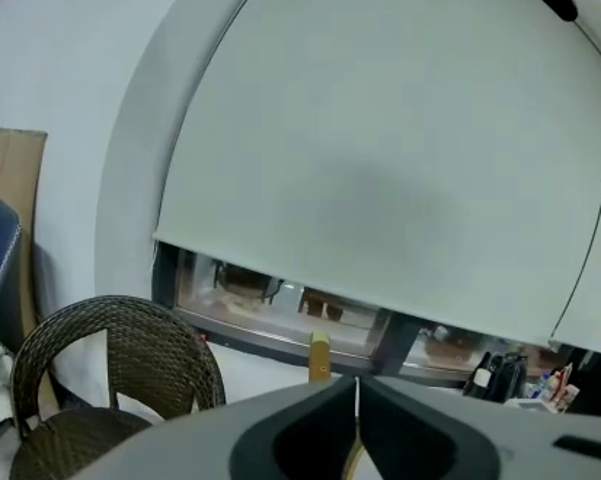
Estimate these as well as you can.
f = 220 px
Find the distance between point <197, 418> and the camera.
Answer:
61 mm.
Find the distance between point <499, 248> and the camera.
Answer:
568 mm.
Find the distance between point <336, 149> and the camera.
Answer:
593 mm.
